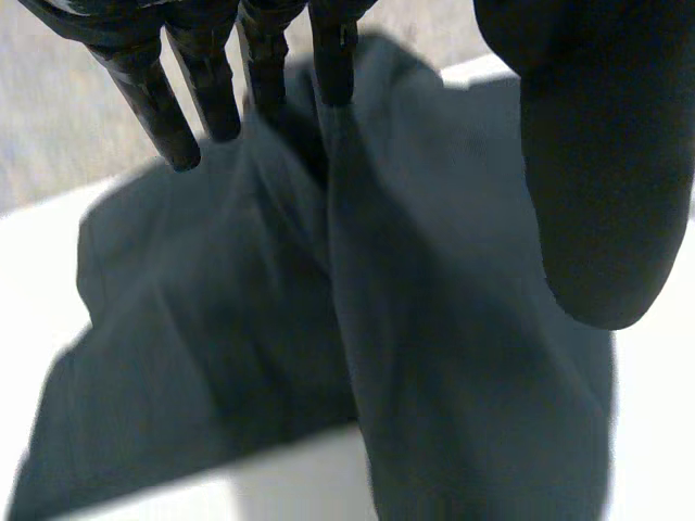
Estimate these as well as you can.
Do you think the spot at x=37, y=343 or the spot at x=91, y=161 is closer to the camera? The spot at x=37, y=343
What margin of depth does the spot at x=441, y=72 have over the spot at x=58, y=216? 17.2cm
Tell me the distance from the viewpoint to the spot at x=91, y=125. 65.1cm
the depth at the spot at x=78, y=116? 64.0cm
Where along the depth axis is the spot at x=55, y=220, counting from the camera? 59.2cm
